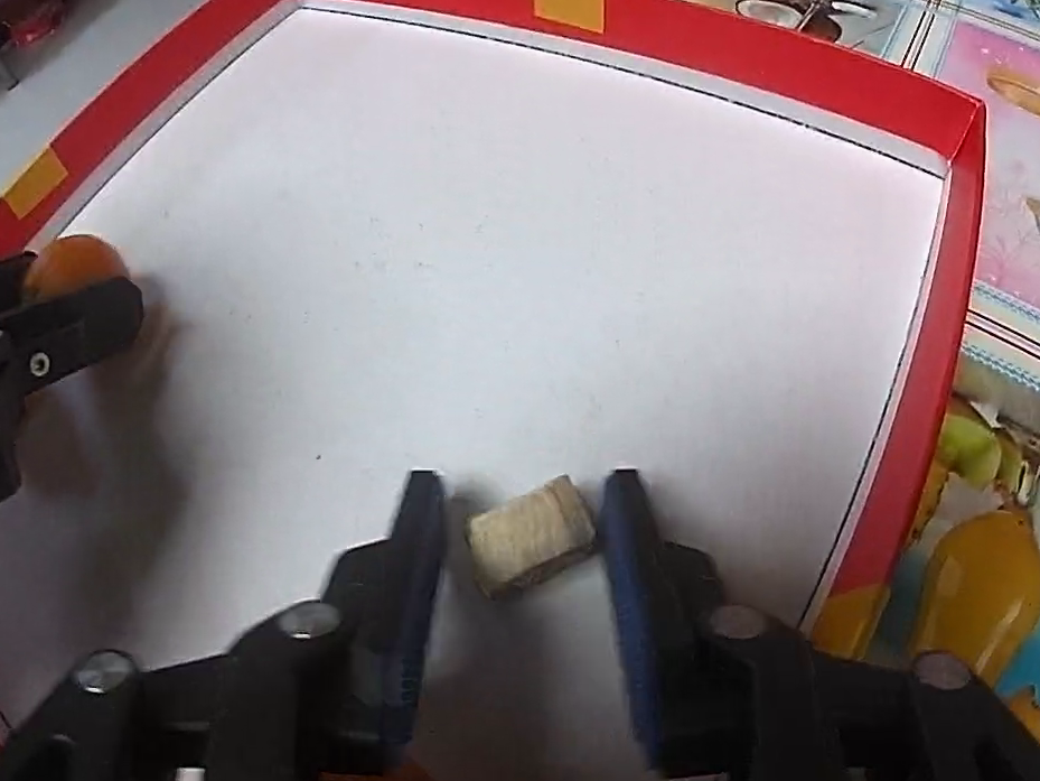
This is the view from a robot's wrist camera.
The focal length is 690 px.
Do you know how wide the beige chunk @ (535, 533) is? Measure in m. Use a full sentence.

To fit around the beige chunk @ (535, 533), the fingers should spread 0.021 m.

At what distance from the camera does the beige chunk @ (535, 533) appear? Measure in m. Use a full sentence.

The beige chunk @ (535, 533) is at a depth of 0.111 m.

